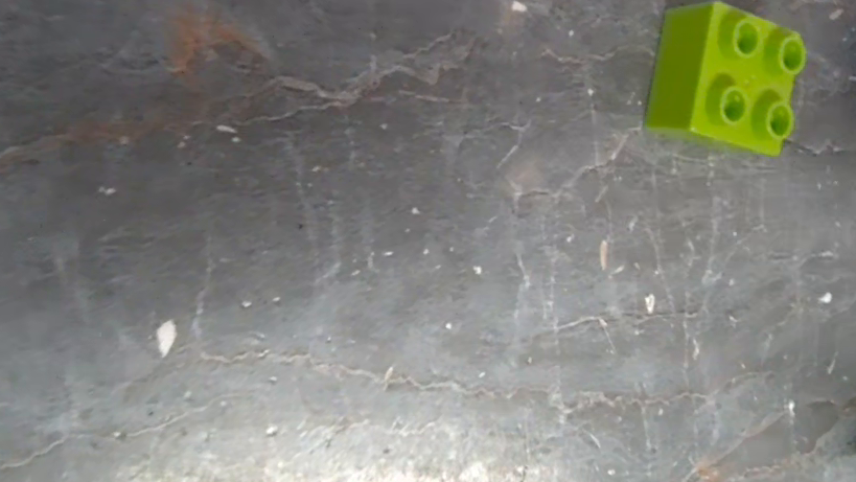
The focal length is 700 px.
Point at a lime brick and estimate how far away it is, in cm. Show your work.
Pixel: (731, 62)
Edges: (658, 60), (793, 89)
Size in pixels = √((793 - 658)² + (89 - 60)²) = 138 px
Physical size ≈ 3.6 cm
Distance = focal length × physical size / size in pixels = 700 × 3.6 / 138 = 18.3 cm
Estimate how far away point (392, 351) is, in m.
0.17
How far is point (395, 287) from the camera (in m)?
0.17
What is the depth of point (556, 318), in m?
0.19
